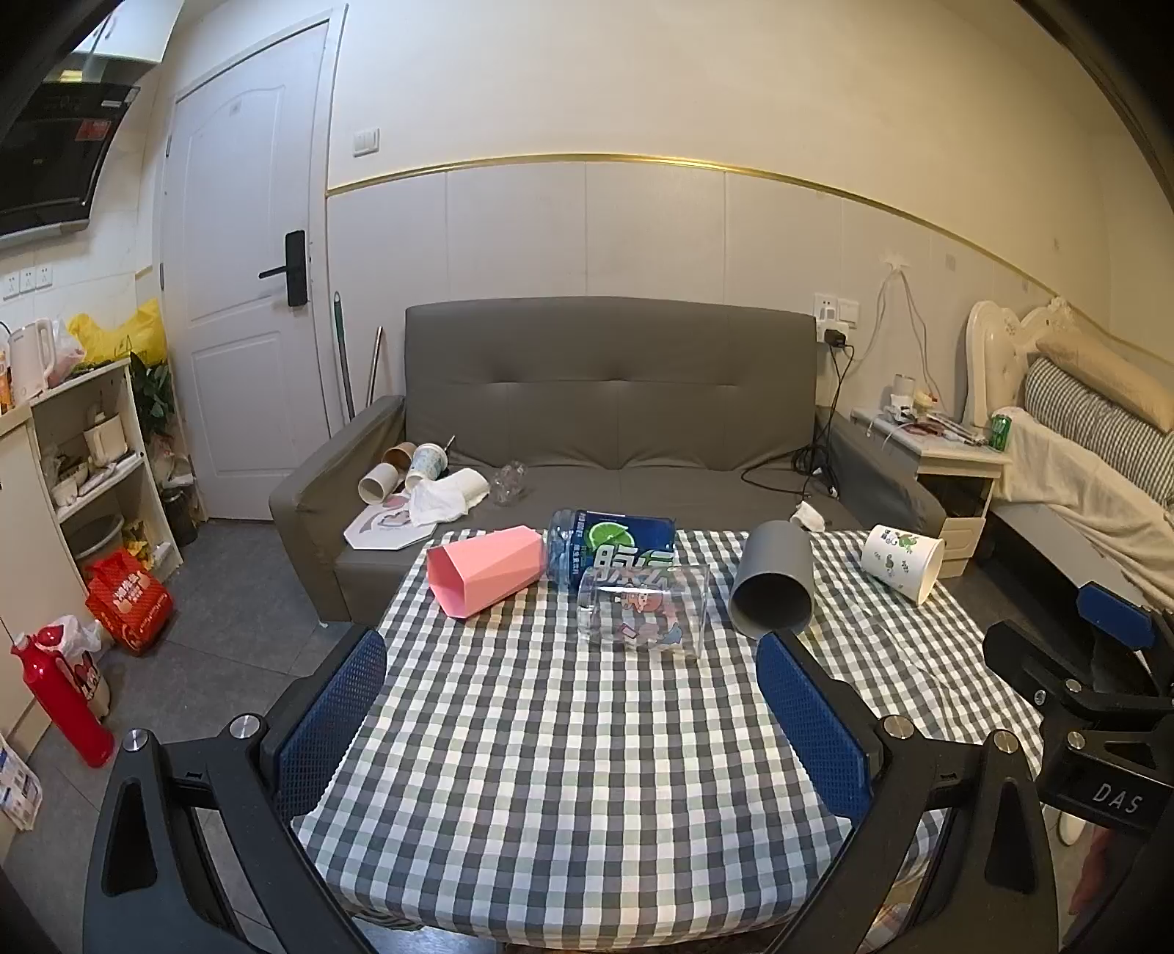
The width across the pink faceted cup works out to 5.9 cm.
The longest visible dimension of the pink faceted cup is 10.4 cm.
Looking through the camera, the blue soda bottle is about 37.4 cm away.
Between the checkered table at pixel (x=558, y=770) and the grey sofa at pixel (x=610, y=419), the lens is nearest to the checkered table.
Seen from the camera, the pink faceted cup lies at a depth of 35.7 cm.
